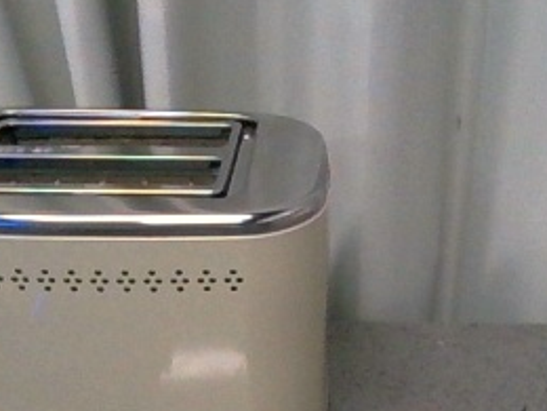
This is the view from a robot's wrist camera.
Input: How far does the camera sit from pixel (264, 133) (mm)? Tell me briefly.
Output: From where the picture was taken, pixel (264, 133) is about 503 millimetres away.
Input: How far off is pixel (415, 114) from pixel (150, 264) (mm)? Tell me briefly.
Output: The distance of pixel (150, 264) from pixel (415, 114) is about 273 millimetres.
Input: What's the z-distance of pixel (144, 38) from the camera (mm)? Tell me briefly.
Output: In this image, the depth of pixel (144, 38) is roughly 590 millimetres.
